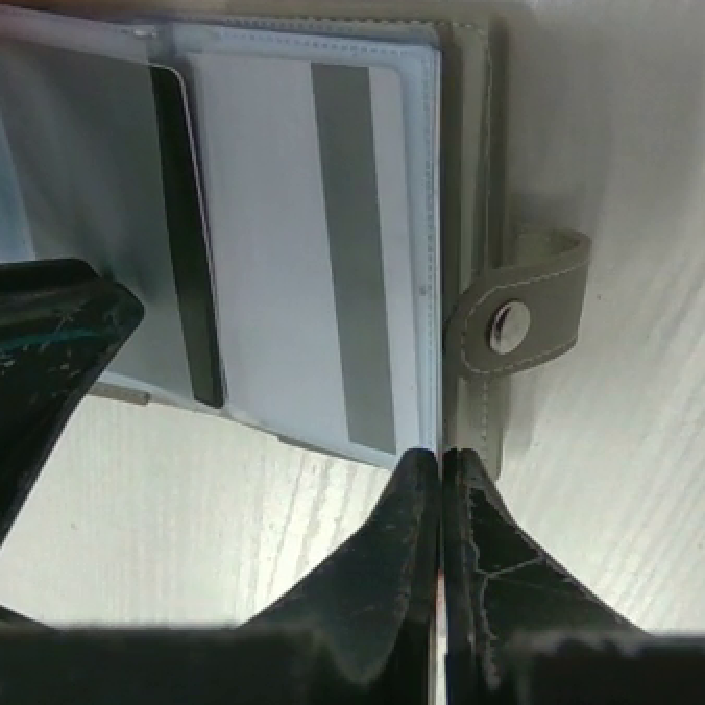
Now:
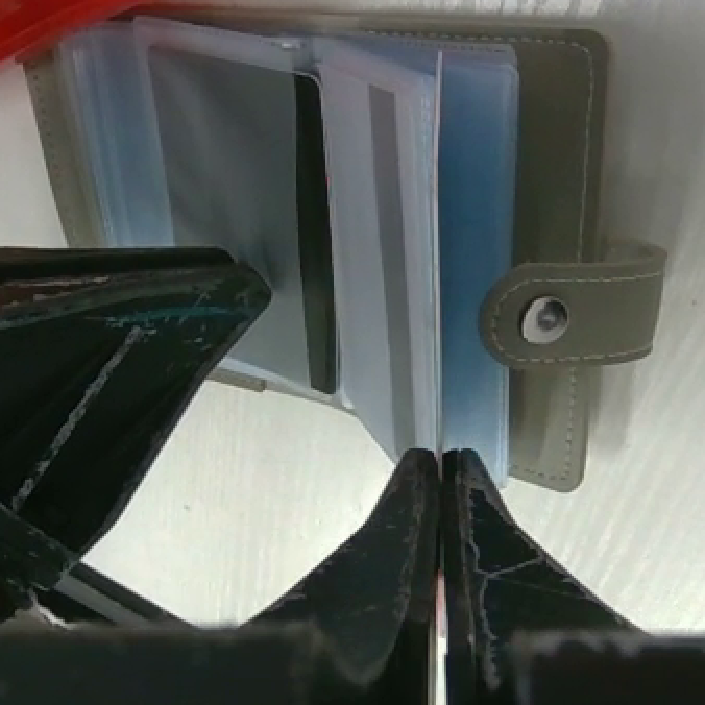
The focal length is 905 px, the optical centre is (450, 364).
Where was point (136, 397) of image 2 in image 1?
[0, 431]
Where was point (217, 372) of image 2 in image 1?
[95, 390]
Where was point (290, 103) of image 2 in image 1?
[148, 97]
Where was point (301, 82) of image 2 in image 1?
[158, 74]
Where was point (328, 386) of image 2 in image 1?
[215, 398]
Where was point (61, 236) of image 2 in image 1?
out of view
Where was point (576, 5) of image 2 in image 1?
out of view
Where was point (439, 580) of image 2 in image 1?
on the gripper
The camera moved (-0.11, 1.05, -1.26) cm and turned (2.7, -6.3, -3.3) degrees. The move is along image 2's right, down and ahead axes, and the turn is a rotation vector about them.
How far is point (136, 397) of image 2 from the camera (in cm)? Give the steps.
Match in image 1: (0, 431)
Lens distortion: small
Without the rotation = (0, 431) rotated by (-2.7, 6.3, 3.3) degrees = (113, 448)
Parallax in y = 448 - 397 = 51 px
Pixels from centre = 448 - 364 = 84 px
Depth = (focal length * move down - pixels from centre * move ahead) / parallax = (905 * 1.05 - 84 * (-1.26)) / 51 = (950.25 - (-105.84)) / 51 = 1056.09 / 51 = 20.7 cm
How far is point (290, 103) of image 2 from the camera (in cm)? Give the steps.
Match in image 1: (148, 97)
Lens distortion: small
Without the rotation = (148, 97) rotated by (-2.7, 6.3, 3.3) degrees = (272, 136)
Parallax in y = 136 - 103 = 33 px
Pixels from centre = 136 - 364 = -228 px
Depth = (focal length * move down - pixels from centre * move ahead) / parallax = (905 * 1.05 - (-228) * (-1.26)) / 33 = (950.25 - 287.28) / 33 = 662.97 / 33 = 20.1 cm
